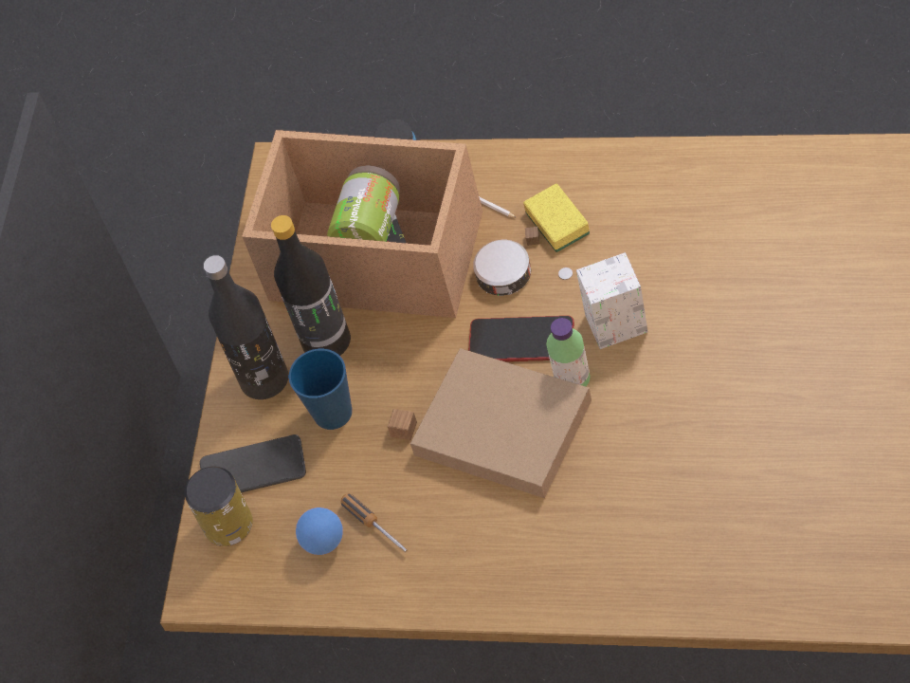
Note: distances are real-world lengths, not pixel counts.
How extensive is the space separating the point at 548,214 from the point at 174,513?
111.2cm

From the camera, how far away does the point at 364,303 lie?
3.316 m

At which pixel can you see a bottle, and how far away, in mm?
(567, 353), 3109 mm

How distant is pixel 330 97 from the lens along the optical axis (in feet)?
14.960

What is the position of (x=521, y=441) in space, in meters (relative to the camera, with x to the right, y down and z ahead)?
(0.095, 0.143, 3.118)

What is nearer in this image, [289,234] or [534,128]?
[289,234]

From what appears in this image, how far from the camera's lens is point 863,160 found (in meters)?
3.334

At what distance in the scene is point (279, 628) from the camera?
3.067m

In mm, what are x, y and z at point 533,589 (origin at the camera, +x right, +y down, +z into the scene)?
(108, 344, 3027)

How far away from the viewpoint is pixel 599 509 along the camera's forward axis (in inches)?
121.21

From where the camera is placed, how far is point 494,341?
10.672 feet

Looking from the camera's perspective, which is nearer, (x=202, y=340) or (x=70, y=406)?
(x=70, y=406)

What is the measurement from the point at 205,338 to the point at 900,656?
1.475 metres

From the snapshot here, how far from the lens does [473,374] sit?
10.476ft

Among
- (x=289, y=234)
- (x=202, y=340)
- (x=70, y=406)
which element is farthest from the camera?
(x=202, y=340)

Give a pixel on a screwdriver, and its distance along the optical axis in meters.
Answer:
(365,516), 3.109 meters

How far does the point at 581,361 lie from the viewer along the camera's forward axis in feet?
10.299

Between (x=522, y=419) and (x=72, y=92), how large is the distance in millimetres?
1911

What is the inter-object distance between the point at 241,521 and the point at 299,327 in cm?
30.9
